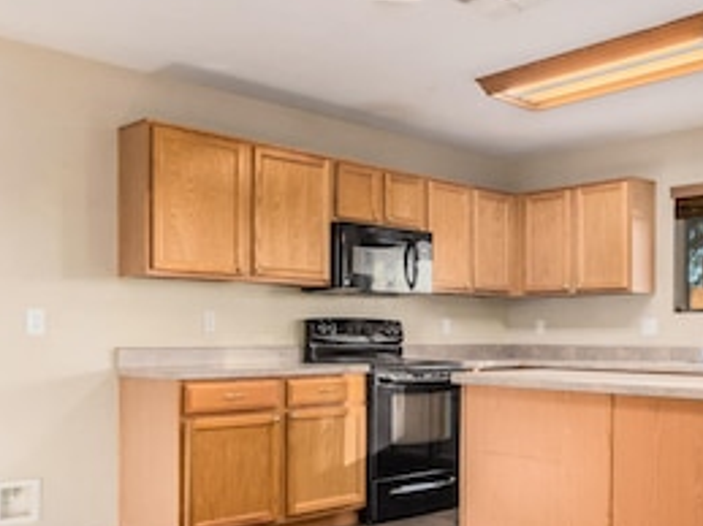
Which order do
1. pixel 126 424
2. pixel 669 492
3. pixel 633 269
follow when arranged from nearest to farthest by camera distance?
pixel 669 492, pixel 126 424, pixel 633 269

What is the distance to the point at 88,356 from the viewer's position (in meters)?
4.18

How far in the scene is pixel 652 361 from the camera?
5.30 m

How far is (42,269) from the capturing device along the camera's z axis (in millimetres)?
4058

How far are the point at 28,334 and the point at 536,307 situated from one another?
3.68 meters

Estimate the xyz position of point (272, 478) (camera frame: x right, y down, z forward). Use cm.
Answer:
(-39, 109, 411)

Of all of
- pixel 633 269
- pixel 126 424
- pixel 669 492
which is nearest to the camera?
pixel 669 492

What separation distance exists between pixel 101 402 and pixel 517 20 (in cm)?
273

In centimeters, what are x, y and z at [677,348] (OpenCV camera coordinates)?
(218, 57, 522)

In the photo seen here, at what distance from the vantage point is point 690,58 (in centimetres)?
357

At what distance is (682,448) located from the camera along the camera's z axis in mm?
2617

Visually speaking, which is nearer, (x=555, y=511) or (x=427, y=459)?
(x=555, y=511)

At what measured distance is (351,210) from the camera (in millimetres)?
4928

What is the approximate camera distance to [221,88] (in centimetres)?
474

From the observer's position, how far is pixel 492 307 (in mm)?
6296

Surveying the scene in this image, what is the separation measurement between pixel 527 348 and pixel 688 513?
365 centimetres

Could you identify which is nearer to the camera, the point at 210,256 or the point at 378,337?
the point at 210,256

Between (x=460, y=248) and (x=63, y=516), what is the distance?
296cm

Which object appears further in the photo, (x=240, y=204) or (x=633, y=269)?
(x=633, y=269)

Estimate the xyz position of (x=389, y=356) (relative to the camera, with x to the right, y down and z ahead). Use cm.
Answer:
(26, 63, 534)

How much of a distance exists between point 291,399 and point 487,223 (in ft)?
7.36

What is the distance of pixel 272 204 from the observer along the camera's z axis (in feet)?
14.9

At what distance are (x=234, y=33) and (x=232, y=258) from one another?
1.13 metres
